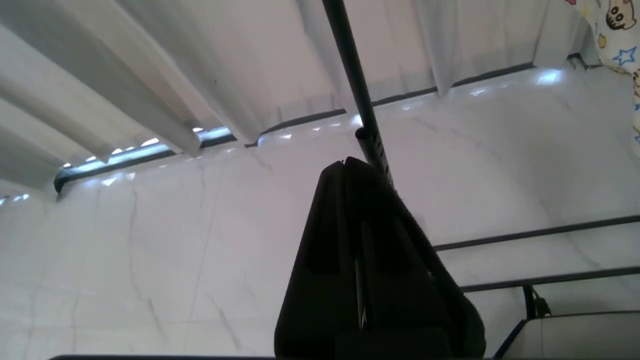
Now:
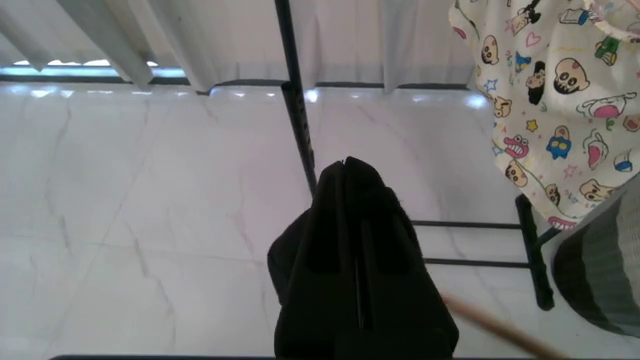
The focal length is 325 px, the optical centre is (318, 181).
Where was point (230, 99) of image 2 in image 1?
[278, 144]
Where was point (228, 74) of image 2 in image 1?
[271, 120]
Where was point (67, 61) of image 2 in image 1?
[126, 147]
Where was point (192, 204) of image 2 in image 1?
[267, 262]
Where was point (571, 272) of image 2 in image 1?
out of view
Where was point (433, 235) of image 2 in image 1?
[548, 245]
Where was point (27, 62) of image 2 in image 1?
[94, 157]
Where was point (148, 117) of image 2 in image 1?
[205, 182]
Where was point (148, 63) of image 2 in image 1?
[194, 130]
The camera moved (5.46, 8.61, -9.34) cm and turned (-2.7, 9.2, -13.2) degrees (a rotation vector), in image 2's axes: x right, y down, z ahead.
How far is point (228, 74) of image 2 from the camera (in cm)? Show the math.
Same point in image 1: (271, 120)
Lens distortion: small
With the camera's turn undone = (271, 120) rotated by (2.7, -9.2, 13.2) degrees = (234, 86)
Parallax in y = 86 - 74 = 12 px
Pixels from centre = 86 - 181 = -95 px
Depth = (focal length · move down - pixels from centre · move ahead) / parallax = (325 · 8.61 - (-95) · (-9.34)) / 12 = (2798.25 - 887.3) / 12 = 1910.95 / 12 = 159.2 cm
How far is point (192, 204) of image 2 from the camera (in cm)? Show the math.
Same point in image 1: (267, 262)
Lens distortion: small
With the camera's turn undone = (267, 262) rotated by (2.7, -9.2, 13.2) degrees = (197, 229)
Parallax in y = 229 - 204 = 25 px
Pixels from centre = 229 - 181 = 48 px
Depth = (focal length · move down - pixels from centre · move ahead) / parallax = (325 · 8.61 - 48 · (-9.34)) / 25 = (2798.25 - (-448.32)) / 25 = 3246.57 / 25 = 129.9 cm
